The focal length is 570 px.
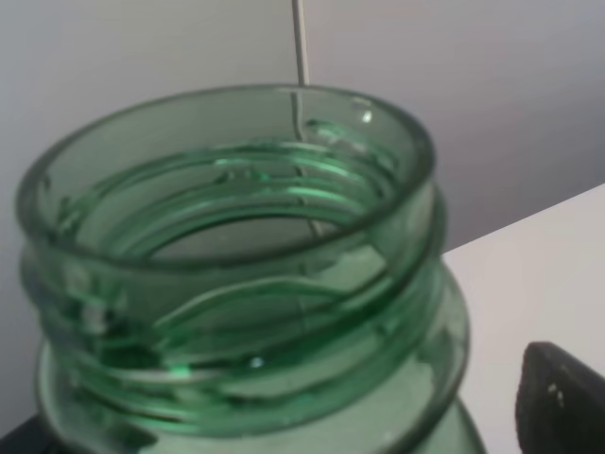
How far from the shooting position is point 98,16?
35.0 cm

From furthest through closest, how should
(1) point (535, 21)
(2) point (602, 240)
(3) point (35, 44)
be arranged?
(1) point (535, 21) > (2) point (602, 240) > (3) point (35, 44)

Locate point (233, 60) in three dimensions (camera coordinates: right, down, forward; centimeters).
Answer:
(-4.7, -11.6, 40.7)

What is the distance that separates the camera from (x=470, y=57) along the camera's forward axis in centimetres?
54.0

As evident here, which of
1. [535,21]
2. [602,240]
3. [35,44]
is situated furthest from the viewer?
[535,21]

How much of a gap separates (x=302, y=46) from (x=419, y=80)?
0.14 metres

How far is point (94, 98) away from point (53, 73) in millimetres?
28

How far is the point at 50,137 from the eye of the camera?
368mm

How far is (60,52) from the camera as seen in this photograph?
13.70 inches

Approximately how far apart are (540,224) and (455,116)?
0.16 metres

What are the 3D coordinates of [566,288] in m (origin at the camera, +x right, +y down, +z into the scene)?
(0.176, 0.043, 0.385)

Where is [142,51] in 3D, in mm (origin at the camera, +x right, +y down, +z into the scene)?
(-102, -111, 372)

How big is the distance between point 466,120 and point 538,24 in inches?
4.46

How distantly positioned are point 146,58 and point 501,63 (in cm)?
35.5

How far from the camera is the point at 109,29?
14.01 inches

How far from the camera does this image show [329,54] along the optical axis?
1.493ft

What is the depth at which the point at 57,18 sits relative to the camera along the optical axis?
339 mm

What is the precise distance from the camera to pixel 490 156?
0.63 metres

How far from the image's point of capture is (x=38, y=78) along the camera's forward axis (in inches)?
13.73

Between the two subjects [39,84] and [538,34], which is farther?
[538,34]

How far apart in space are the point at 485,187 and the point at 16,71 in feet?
1.59

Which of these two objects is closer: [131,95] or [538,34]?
[131,95]

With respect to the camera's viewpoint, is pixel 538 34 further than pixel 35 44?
Yes
